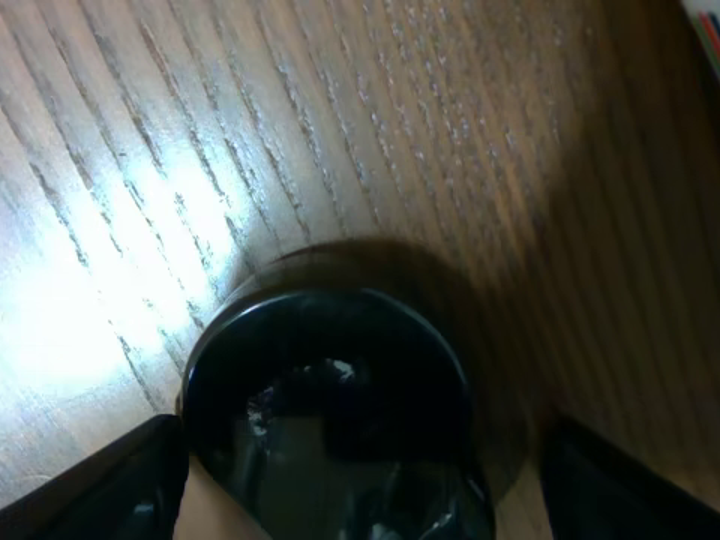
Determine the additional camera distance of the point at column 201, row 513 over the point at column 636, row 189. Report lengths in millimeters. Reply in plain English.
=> The extra depth of the point at column 201, row 513 over the point at column 636, row 189 is 23 millimetres.
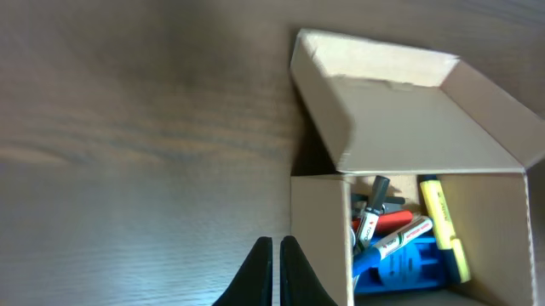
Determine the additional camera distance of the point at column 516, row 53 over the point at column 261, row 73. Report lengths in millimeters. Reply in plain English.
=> The extra depth of the point at column 516, row 53 over the point at column 261, row 73 is 125 millimetres.
